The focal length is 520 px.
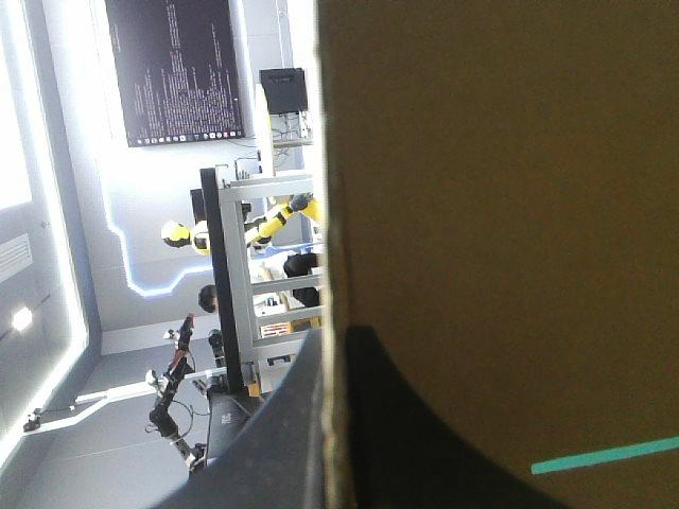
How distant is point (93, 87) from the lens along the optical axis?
472.6 cm

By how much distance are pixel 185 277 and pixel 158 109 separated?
1.63m

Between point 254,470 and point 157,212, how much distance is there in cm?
525.5

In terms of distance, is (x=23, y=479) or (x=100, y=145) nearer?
(x=23, y=479)

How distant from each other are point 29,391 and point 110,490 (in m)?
1.20

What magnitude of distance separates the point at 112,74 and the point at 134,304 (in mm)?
2172

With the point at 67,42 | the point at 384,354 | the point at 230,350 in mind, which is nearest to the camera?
the point at 384,354

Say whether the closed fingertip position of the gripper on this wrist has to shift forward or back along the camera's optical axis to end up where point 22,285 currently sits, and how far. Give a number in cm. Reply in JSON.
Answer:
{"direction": "forward", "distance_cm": 395.1}

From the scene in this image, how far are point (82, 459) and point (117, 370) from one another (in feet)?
4.35

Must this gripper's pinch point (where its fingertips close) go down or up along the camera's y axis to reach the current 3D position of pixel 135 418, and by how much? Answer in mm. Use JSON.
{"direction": "down", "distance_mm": 1379}

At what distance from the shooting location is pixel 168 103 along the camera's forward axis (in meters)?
4.87

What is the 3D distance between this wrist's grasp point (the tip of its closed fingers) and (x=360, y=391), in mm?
32

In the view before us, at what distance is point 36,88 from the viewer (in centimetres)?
434.9

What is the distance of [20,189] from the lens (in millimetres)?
4182

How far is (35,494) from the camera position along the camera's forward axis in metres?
3.30

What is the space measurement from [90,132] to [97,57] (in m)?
0.66

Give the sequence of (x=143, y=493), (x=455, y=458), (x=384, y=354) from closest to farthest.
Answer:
(x=455, y=458) → (x=384, y=354) → (x=143, y=493)

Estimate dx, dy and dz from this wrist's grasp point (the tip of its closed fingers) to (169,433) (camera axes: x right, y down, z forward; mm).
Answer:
(-566, 667, 1680)

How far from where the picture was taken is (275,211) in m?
3.00

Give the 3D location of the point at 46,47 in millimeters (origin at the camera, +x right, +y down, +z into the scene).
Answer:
(-2476, -1557, 4543)

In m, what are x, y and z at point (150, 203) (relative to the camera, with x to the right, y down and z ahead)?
(-1.761, -0.242, 5.010)

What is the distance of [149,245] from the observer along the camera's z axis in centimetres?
508.7

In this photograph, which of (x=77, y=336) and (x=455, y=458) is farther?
(x=77, y=336)

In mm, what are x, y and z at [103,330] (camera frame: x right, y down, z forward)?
(-2254, 993, 5142)

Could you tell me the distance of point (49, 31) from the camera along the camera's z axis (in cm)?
456.9

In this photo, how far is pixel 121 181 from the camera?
491.7cm

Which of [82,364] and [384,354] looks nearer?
[384,354]
